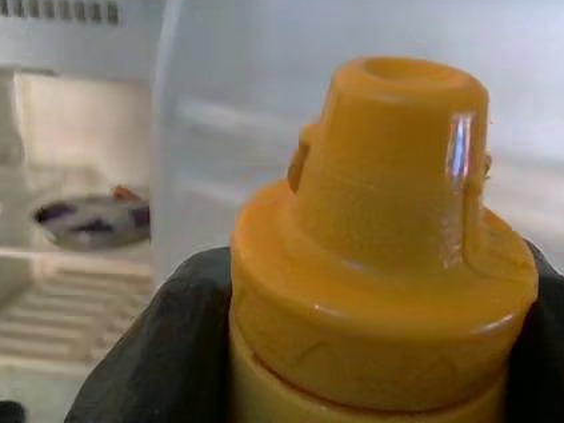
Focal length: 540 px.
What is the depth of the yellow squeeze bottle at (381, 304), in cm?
6.4
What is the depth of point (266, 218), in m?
0.068
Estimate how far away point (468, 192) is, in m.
0.060
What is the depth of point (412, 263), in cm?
6.0
